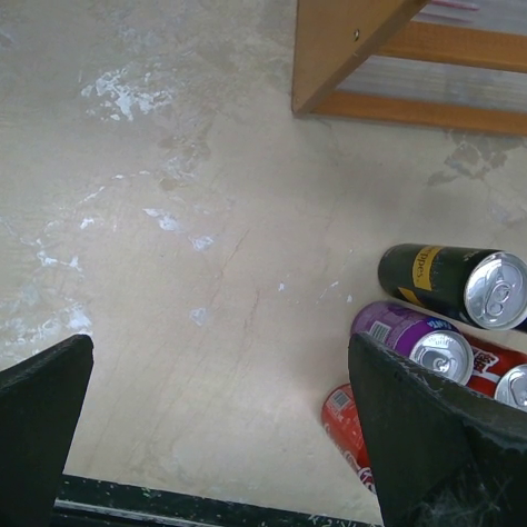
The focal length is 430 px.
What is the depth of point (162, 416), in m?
0.419
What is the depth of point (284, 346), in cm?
43.0
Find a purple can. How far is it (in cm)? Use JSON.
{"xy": [427, 339], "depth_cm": 33.0}
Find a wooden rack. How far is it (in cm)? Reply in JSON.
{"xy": [340, 32], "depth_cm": 28.1}
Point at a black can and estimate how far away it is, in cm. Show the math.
Position in the image: (480, 288)
Edges: (445, 316), (468, 247)
Size in the image = sqrt((468 - 445)^2 + (316 - 247)^2) = 73 px
Real size ≈ 5.4 cm
Distance = focal length * real size / size in the image = 430 * 5.4 / 73 = 31.8 cm
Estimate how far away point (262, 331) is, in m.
0.425
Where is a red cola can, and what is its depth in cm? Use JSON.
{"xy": [508, 375], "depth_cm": 33.9}
